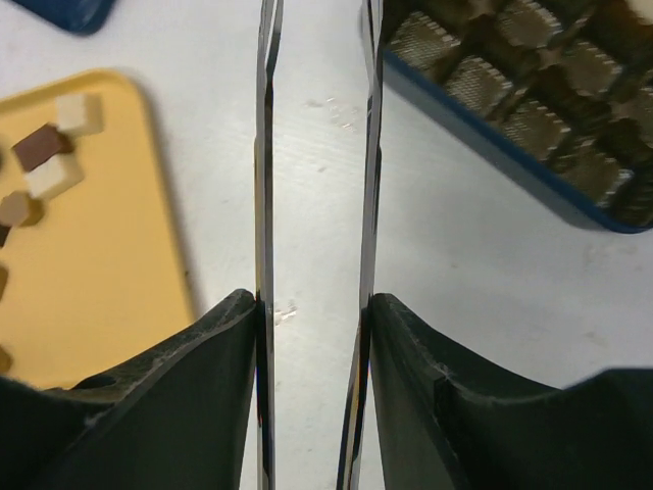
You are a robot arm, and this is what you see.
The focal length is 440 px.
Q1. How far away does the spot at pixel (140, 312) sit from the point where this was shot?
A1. ~31.9 cm.

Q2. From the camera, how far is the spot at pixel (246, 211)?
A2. ~30.2 cm.

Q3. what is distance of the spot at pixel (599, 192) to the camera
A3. ~26.0 cm.

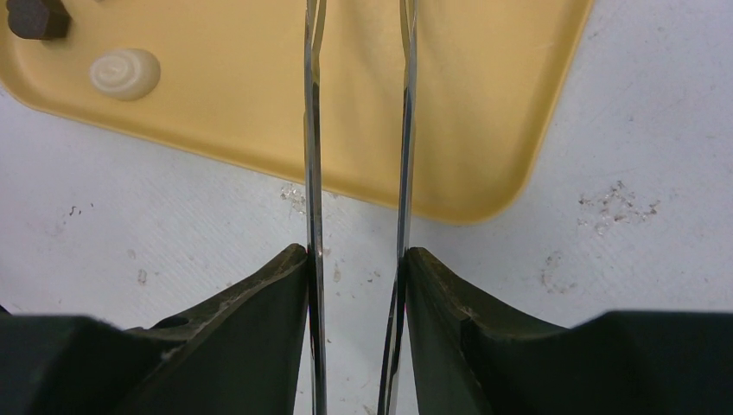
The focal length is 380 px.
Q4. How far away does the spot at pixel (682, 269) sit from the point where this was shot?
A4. ~19.4 cm.

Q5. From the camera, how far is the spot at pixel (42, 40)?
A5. ~21.6 cm.

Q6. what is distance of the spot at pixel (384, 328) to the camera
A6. ~22.9 cm.

